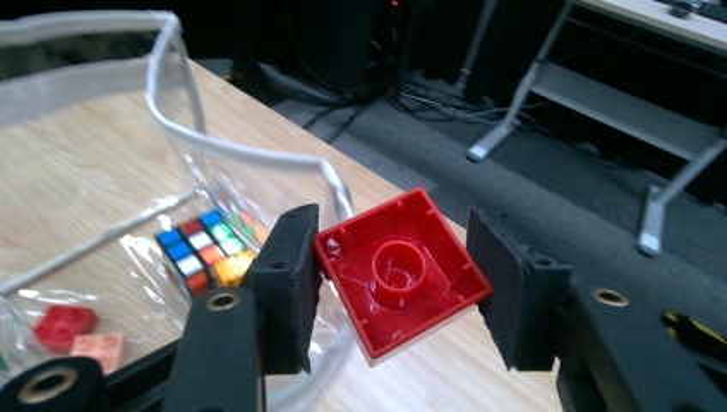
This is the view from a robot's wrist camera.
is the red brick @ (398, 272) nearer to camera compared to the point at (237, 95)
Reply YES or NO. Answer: YES
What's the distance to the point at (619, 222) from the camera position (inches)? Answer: approximately 62.1 in
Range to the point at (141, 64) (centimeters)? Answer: approximately 29.0 cm
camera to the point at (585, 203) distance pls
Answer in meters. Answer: approximately 1.632 m
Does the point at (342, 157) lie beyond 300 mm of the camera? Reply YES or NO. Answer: YES
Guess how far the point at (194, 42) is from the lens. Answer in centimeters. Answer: approximately 156.1 cm
